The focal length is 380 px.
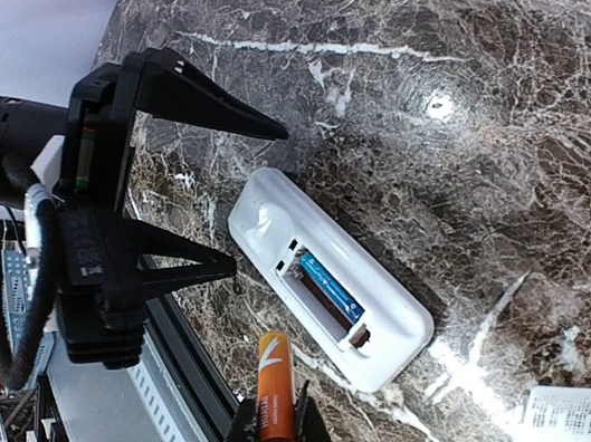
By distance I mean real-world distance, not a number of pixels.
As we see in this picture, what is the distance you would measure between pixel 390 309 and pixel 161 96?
0.128m

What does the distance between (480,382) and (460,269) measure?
0.163 ft

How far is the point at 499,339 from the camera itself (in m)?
0.137

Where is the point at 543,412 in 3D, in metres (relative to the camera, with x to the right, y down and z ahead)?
(0.097, 0.074, 0.115)

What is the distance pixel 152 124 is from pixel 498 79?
30.1cm

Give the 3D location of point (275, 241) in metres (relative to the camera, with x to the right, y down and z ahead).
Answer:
(-0.010, 0.011, 0.196)

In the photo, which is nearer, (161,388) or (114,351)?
(114,351)

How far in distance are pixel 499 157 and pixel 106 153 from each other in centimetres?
16.2

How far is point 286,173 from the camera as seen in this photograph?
221 mm

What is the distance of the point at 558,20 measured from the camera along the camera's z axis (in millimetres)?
122

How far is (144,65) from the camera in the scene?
0.131 meters

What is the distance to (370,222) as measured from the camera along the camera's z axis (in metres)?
0.183

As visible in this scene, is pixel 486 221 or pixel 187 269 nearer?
pixel 486 221

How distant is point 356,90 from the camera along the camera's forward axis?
191 mm

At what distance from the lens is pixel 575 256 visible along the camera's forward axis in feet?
0.393

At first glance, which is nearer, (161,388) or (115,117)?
(115,117)

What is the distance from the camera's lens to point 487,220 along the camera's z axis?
0.476 ft

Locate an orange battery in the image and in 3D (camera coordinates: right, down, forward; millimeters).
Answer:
(276, 394), at (-5, 45, 92)
